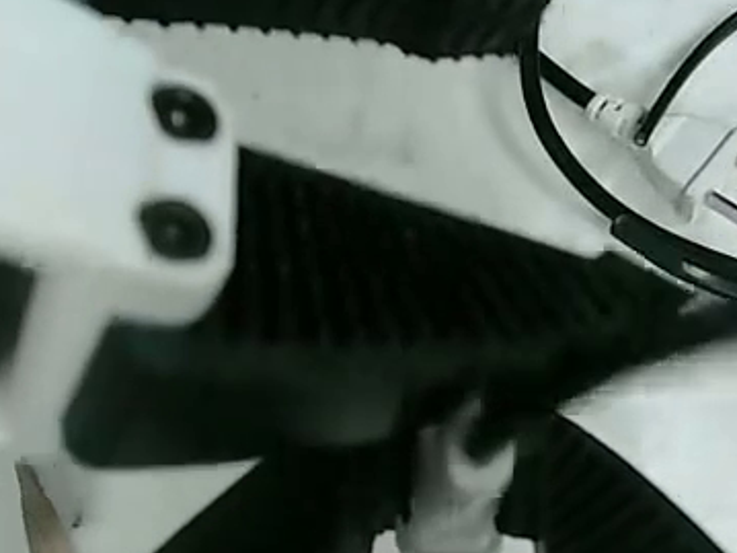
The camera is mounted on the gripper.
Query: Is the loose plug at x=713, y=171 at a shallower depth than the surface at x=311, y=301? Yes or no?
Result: no
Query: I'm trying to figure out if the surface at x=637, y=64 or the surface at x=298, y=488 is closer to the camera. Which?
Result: the surface at x=298, y=488
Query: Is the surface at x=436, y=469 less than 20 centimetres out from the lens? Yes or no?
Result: yes
